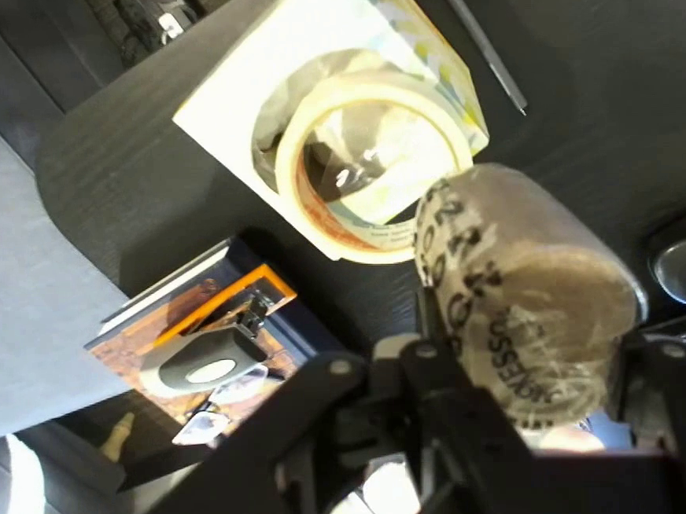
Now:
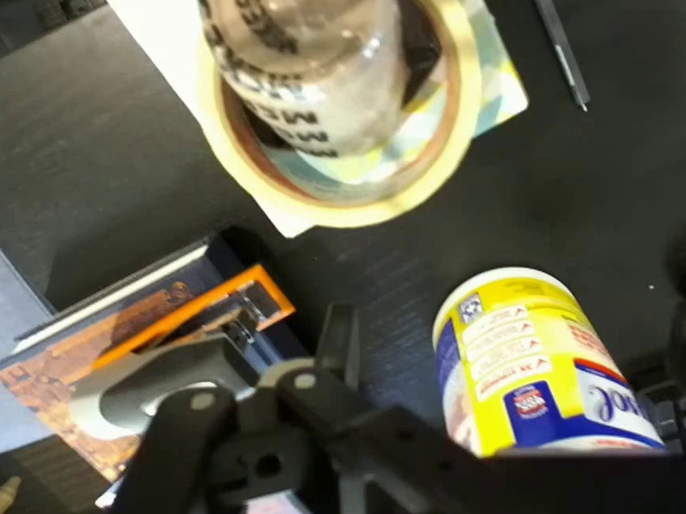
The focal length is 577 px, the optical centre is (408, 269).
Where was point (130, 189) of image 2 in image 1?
[169, 204]
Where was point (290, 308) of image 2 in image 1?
[293, 294]
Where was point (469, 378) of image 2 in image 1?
hidden
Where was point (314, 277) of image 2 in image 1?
[319, 262]
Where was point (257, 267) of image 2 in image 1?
[263, 265]
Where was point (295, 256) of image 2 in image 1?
[303, 246]
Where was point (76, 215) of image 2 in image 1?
[132, 227]
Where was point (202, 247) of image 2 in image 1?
[224, 248]
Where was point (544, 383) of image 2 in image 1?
hidden
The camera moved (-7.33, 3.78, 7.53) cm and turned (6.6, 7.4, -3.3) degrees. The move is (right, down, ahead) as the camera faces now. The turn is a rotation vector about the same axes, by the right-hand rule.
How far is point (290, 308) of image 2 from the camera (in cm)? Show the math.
Match in image 1: (293, 294)
Lens distortion: small
With the camera's turn undone = (293, 294) rotated by (-6.6, -7.4, 3.3) degrees = (208, 354)
Shift in x = 208 − 290 = -82 px
Pixels from centre = 208 − 408 = -200 px
Depth = (focal length × move right − pixels from centre × move ahead) ÷ shift = (577 × (-7.33) − (-200) × 7.53) ÷ (-82) = (-4229.41 − (-1506)) ÷ (-82) = -2723.41 ÷ (-82) = 33.2 cm
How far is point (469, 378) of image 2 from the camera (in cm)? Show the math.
Match in image 1: hidden, so can't triangulate
Depth by eye ≈ 32.6 cm
